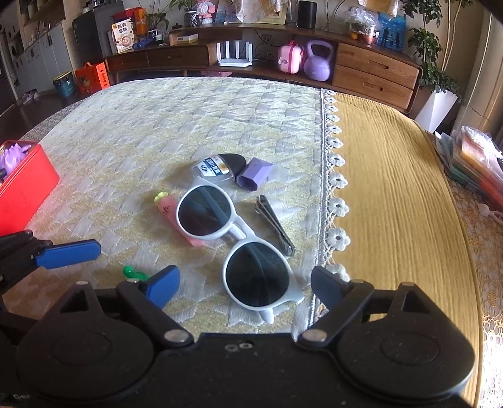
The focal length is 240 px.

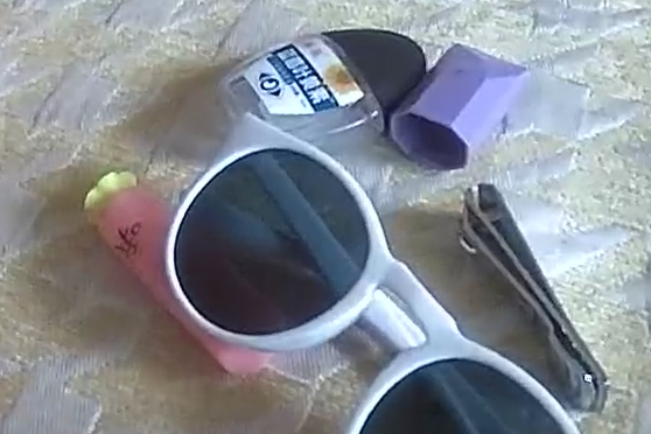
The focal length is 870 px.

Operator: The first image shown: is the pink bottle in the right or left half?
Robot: Left.
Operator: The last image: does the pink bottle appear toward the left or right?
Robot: Left.
